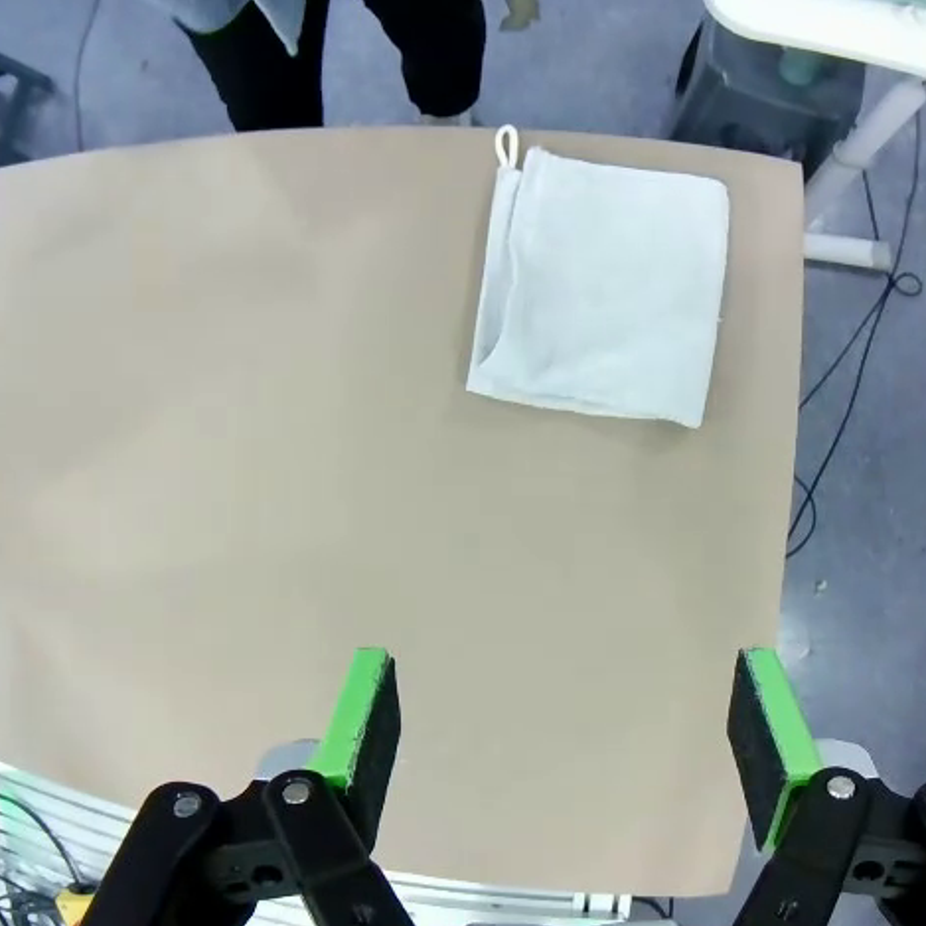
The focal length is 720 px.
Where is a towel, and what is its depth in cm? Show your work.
Position in the image: (607, 257)
Opposite edges: (487, 262), (722, 293)
Span in pixels = sqrt((722 - 487)**2 + (293 - 262)**2) = 237 px
Physical span ~ 17.2 cm
Distance from the camera = focal length * physical span / span in pixels = 720 * 17.2 / 237 = 52.3 cm
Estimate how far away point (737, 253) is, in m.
0.51
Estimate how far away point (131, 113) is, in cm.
141.8
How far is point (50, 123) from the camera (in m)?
1.43
